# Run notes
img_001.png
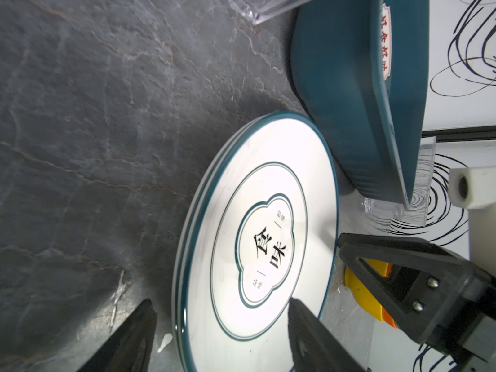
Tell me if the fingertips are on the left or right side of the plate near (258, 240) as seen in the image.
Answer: Left
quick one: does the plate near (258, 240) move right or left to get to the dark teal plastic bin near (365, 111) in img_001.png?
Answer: Right
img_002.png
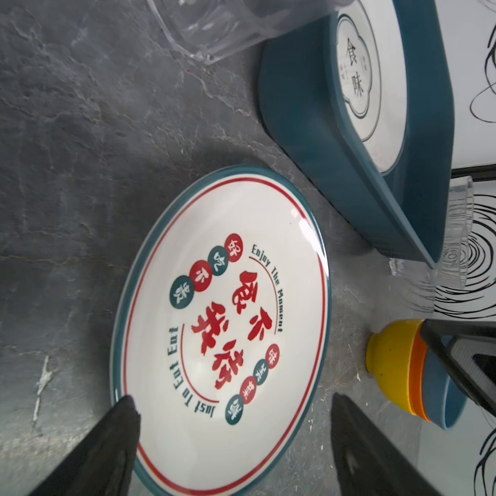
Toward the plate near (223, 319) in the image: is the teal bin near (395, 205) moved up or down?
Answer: Down
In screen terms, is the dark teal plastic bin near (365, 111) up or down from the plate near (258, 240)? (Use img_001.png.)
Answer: Up
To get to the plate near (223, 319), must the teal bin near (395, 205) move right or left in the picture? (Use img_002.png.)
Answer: Left
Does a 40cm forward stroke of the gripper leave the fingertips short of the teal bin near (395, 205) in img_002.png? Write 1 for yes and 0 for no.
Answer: 0
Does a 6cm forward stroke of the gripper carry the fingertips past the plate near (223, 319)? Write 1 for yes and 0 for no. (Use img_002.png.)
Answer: 0
